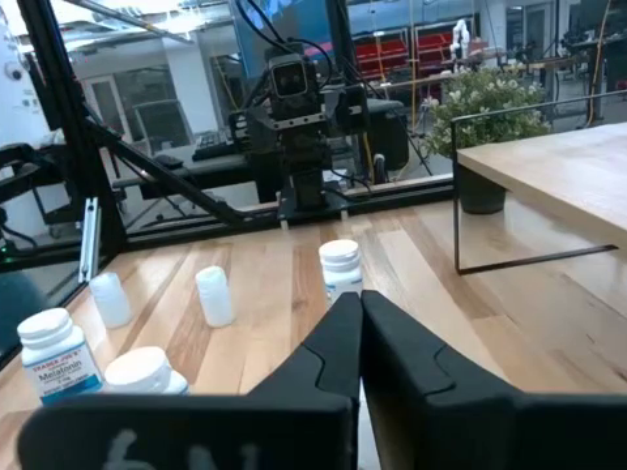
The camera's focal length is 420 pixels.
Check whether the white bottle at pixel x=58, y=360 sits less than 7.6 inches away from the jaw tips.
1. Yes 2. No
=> 2. No
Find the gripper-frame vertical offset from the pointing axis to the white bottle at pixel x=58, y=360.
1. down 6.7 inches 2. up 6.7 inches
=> 1. down 6.7 inches
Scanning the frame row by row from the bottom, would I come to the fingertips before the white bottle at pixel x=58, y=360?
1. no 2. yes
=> 1. no
